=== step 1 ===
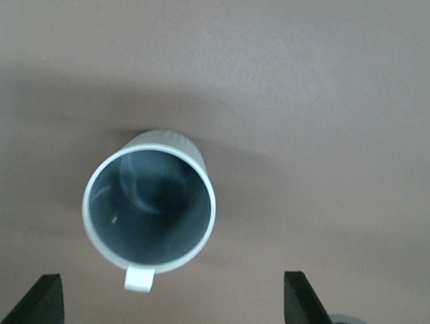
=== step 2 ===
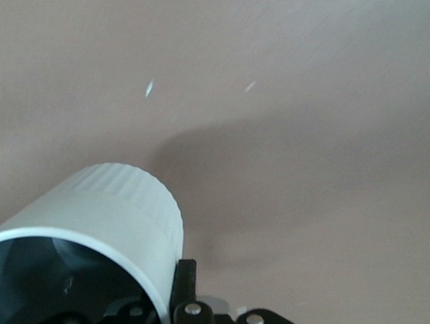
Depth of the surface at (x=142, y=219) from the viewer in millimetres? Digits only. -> 149
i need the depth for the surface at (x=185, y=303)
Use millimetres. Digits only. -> 122
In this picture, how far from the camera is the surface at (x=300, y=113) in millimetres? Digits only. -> 266
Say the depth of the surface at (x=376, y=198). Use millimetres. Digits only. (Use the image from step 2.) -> 279
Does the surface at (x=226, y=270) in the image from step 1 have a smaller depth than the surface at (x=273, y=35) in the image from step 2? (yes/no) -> No
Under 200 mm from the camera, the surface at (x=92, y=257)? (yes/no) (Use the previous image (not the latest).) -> No
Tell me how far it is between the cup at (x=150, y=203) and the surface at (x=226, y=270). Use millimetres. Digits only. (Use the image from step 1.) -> 92
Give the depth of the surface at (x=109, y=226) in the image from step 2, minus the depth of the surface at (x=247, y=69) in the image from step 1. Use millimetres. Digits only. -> -175
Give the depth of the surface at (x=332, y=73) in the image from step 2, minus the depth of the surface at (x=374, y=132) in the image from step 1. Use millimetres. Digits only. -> -63
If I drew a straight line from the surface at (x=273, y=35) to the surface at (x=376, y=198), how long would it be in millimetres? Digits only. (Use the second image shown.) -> 139
